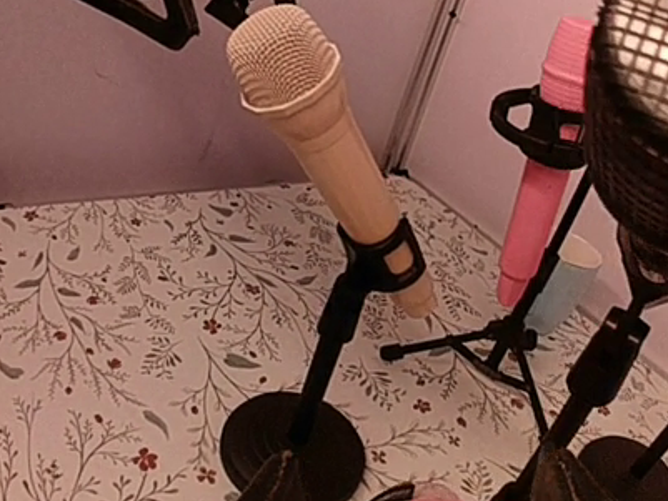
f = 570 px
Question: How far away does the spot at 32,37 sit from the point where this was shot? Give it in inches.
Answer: I'd estimate 21.6in.

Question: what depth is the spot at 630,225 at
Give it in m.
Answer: Estimated at 0.080m.

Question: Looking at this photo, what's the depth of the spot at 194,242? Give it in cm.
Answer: That's 62.9cm.

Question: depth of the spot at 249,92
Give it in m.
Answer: Somewhere near 0.240m.

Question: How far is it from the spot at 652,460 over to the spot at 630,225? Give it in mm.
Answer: approx 462mm

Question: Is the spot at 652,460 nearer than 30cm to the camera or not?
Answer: No

